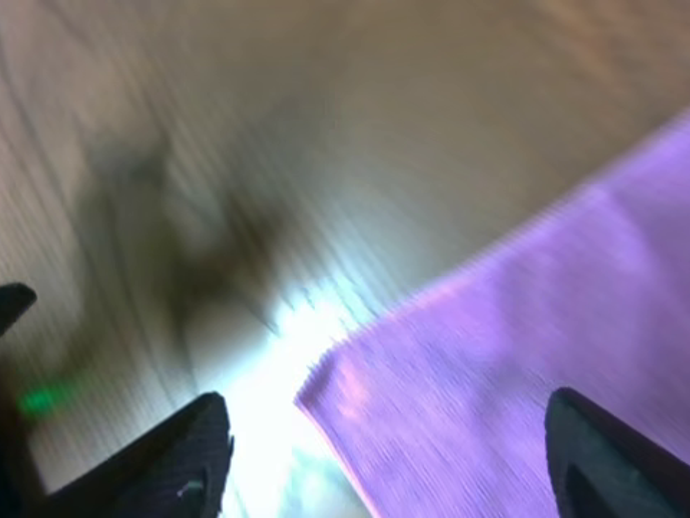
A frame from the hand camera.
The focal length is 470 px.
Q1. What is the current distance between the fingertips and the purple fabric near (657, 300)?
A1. ~5.6 in.

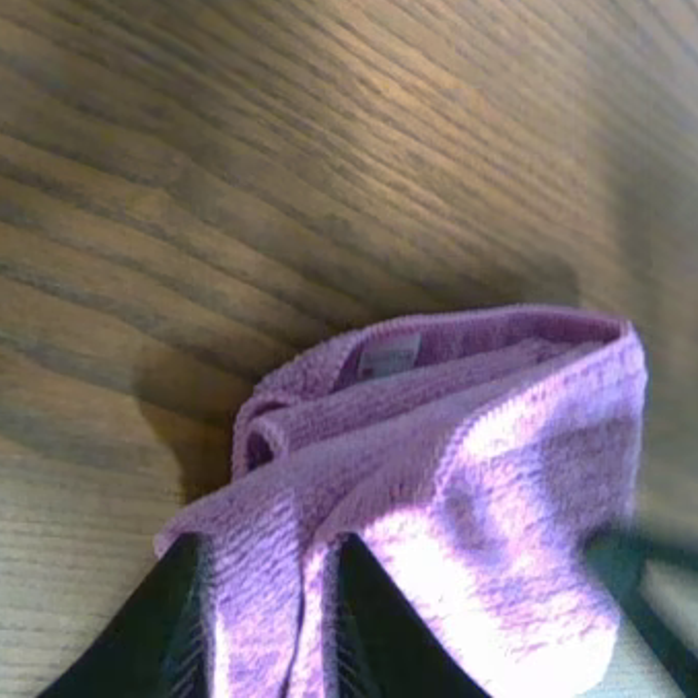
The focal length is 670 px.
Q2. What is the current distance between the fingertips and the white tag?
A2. ~4.4 in.

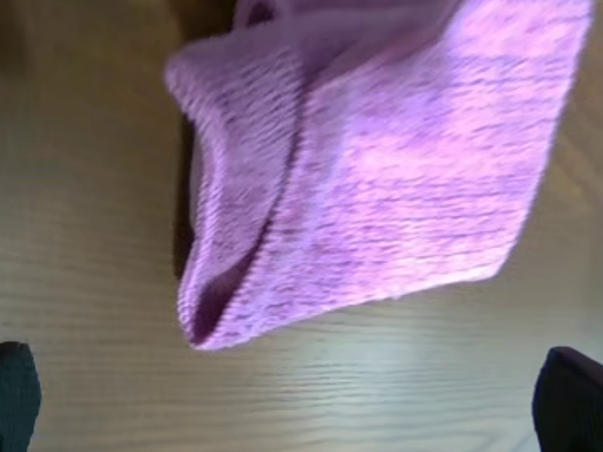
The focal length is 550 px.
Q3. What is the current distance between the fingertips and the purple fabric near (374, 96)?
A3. ~2.9 in.

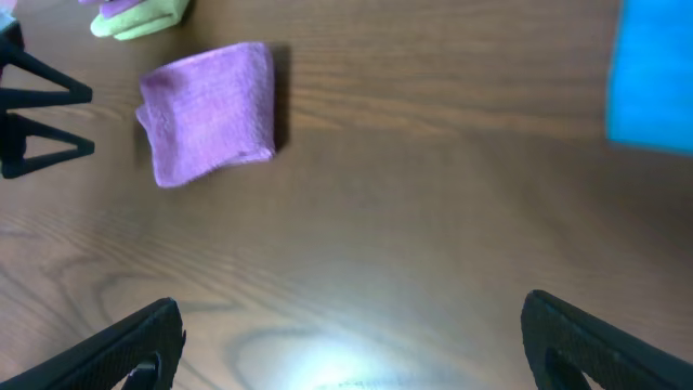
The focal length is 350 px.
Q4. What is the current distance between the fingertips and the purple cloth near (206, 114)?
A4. ~12.4 in.

